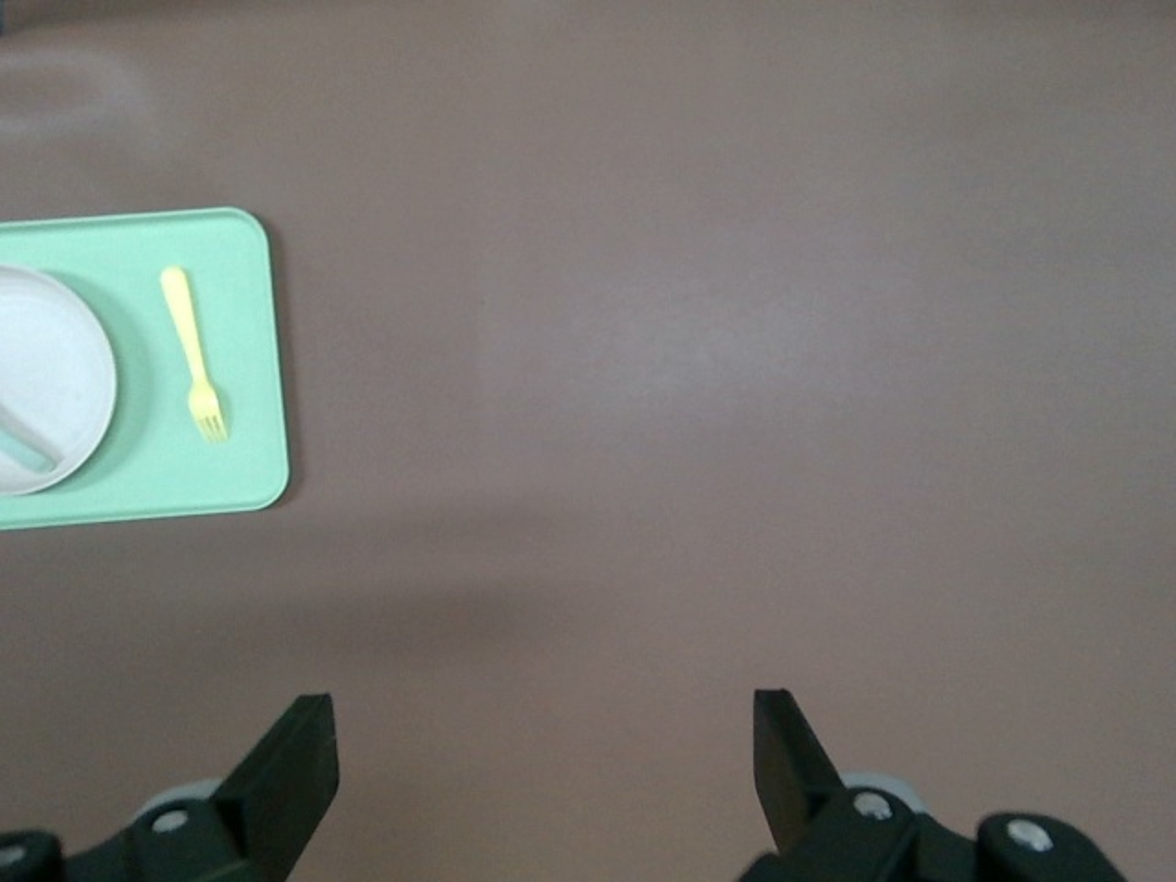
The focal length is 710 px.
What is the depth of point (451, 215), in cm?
62.7
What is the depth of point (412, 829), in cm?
64.8
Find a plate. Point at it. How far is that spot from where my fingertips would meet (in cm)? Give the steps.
Where the fingertips would meet: pixel (545, 702), depth ≈ 16.4 cm
Plate: pixel (48, 379), depth ≈ 62.0 cm
Ahead = object depth − fingertip depth = 62.0 − 16.4 = 45.6 cm
Right of the fingertips ≈ -46.8 cm
Down from the fingertips ≈ -11.7 cm
Straight-line distance = √(ahead² + right² + down²) = √(45.6² + (-46.8)² + (-11.7)²) = 66.4 cm
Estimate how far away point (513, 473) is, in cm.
63.7
